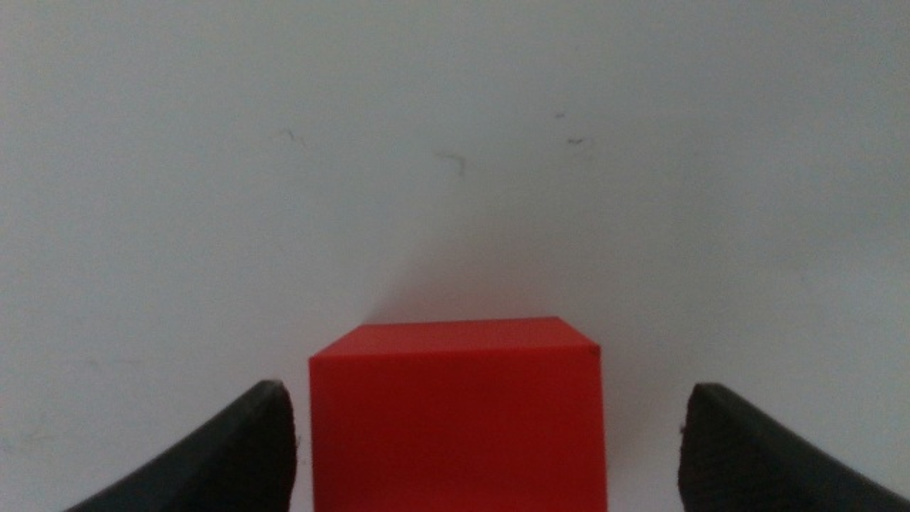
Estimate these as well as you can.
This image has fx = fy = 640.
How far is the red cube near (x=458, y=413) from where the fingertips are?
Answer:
0.3 in
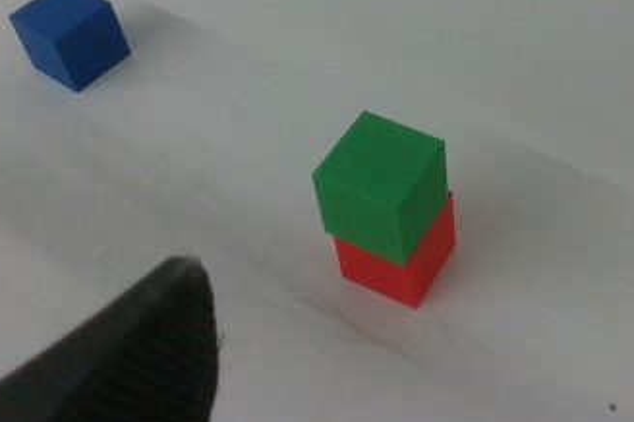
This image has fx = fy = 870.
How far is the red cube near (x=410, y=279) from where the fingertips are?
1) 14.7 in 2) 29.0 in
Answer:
1
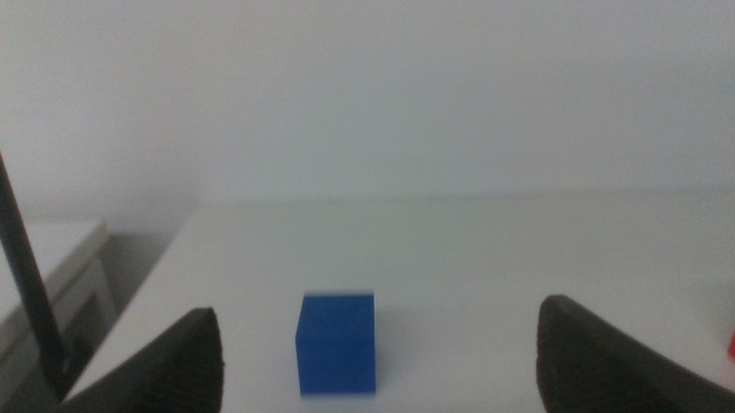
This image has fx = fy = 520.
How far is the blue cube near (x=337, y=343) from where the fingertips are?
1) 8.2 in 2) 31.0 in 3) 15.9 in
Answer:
1
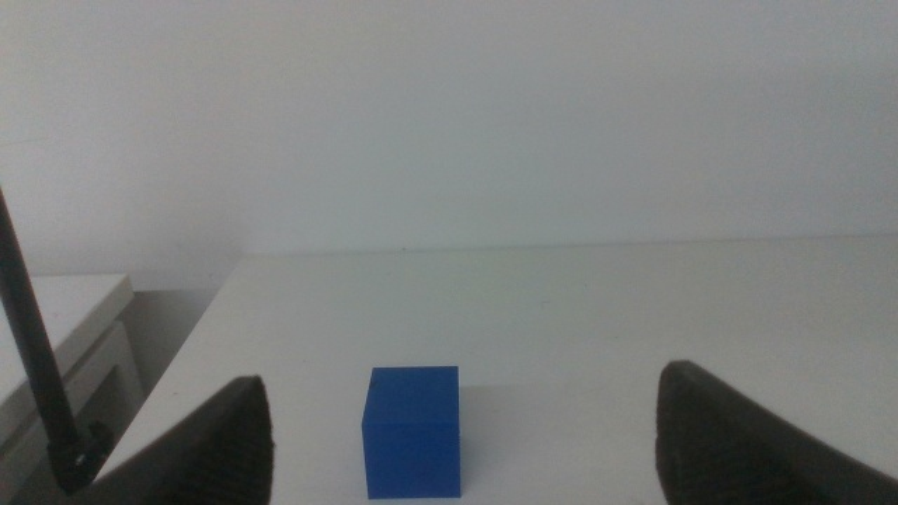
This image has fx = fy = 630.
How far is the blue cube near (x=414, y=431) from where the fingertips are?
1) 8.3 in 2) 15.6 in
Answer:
1
